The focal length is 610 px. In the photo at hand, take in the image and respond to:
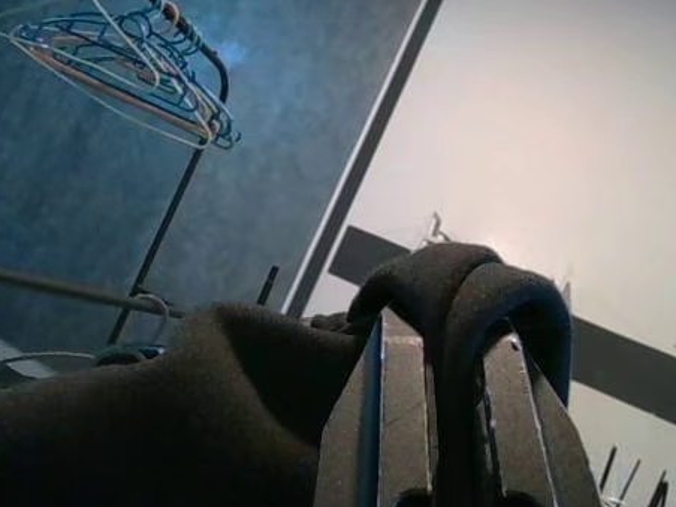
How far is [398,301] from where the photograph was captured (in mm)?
99

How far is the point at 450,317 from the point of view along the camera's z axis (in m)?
0.090

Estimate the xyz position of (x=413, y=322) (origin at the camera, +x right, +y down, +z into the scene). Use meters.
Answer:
(0.012, 0.010, 0.092)

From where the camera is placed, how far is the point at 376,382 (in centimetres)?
8.0

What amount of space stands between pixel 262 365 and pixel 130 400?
0.92 inches

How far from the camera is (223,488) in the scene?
0.103m

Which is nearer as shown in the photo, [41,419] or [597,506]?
[597,506]

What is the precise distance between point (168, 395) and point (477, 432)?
2.24 inches

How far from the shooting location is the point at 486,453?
2.86 inches

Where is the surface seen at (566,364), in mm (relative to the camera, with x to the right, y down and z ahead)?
(41, 20, 107)

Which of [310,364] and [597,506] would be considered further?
[310,364]

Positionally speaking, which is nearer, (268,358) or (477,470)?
(477,470)

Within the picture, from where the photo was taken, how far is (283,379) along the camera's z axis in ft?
0.381

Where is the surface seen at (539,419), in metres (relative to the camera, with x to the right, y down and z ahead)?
(0.026, 0.021, 0.076)

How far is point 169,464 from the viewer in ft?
0.345

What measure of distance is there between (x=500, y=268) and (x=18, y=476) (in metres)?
0.088

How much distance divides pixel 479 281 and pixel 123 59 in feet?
3.371

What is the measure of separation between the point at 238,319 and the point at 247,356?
0.011 metres

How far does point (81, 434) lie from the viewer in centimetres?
10.9

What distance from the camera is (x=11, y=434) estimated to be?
0.111m

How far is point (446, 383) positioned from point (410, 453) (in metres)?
0.017
